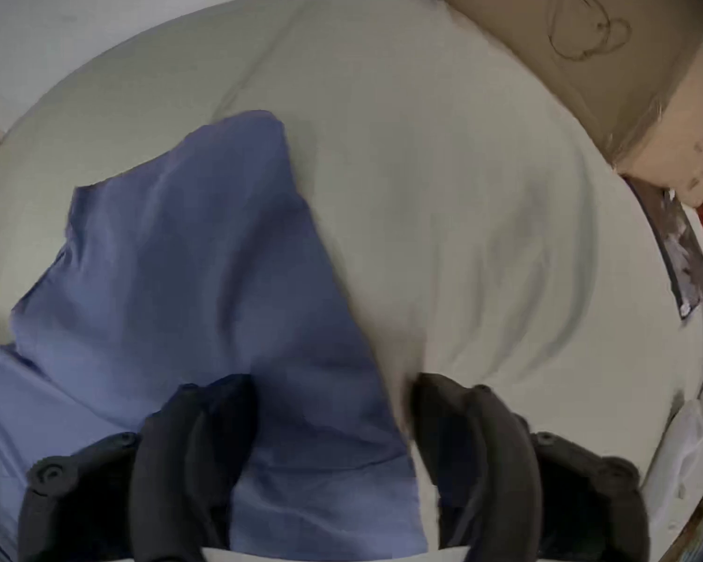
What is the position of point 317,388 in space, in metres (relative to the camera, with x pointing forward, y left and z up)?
(0.102, 0.013, -0.044)

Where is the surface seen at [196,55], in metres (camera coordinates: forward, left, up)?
(0.196, 0.175, 0.261)

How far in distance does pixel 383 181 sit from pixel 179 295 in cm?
12.2

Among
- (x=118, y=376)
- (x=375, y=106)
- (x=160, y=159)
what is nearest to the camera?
(x=118, y=376)

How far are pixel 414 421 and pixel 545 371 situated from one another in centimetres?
7.1

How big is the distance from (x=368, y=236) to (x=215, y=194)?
0.081 metres

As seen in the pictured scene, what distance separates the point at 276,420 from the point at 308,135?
15.7cm

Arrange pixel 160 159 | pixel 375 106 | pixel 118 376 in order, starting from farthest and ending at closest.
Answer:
pixel 375 106 → pixel 160 159 → pixel 118 376

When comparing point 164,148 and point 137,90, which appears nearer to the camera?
point 164,148

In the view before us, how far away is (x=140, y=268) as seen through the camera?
118 millimetres

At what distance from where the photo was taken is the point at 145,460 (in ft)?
0.138

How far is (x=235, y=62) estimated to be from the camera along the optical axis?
18.3 centimetres

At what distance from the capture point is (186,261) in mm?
123

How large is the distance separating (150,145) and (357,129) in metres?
0.154

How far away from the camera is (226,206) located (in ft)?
0.394

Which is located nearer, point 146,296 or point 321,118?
point 146,296

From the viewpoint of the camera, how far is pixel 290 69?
17.5cm

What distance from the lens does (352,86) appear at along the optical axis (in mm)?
167

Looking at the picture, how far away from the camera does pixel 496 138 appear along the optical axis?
158 millimetres

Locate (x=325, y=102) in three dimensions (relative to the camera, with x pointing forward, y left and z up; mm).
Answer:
(158, 16, 124)

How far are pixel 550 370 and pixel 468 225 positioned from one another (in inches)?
3.46

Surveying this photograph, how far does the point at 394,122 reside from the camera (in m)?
0.153

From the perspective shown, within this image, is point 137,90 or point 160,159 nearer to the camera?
point 160,159
